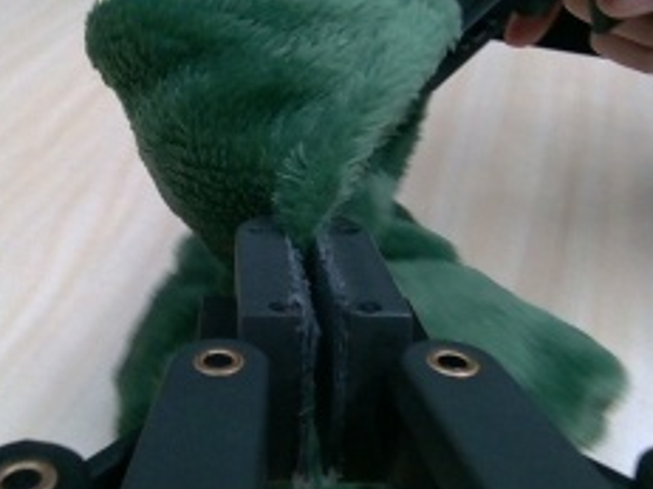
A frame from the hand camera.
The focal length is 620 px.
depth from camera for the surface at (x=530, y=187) About 318 millimeters
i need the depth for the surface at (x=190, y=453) About 56 millimeters
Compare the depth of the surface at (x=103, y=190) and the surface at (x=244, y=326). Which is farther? The surface at (x=103, y=190)
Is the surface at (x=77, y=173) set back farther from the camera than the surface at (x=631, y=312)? Yes
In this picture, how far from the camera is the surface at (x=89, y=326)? About 246 millimeters
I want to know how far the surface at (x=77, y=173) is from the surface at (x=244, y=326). About 267 millimeters
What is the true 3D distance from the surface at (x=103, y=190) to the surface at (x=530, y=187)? About 214 millimeters
